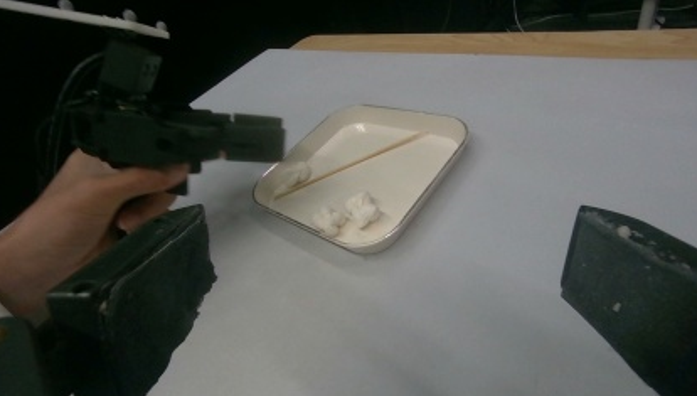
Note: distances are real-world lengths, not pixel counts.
Now find how far the spot at [123, 211] is from the spot at [643, 248].
=> 0.281 m.
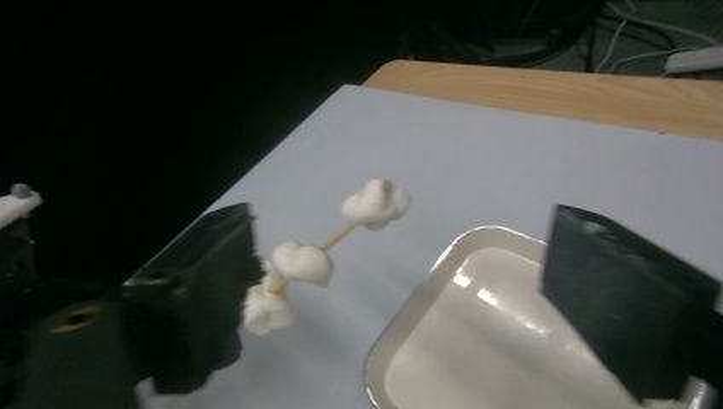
Now find how far the spot at [442, 36] is from the spot at [329, 149].
=> 1.158 m.
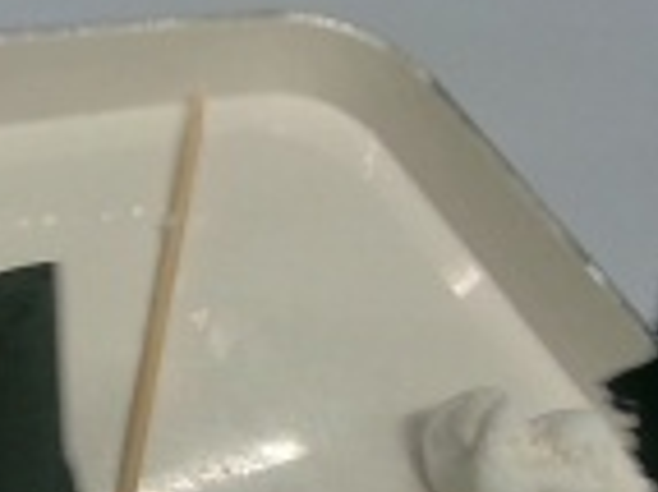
Now find how far the spot at [536, 71] is from the spot at [85, 200].
=> 0.149 m.
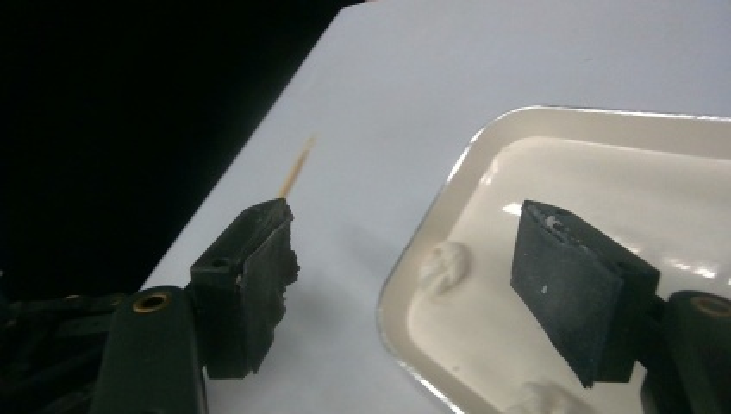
Now find how far the spot at [66, 356] is from the spot at [685, 47].
=> 0.335 m.
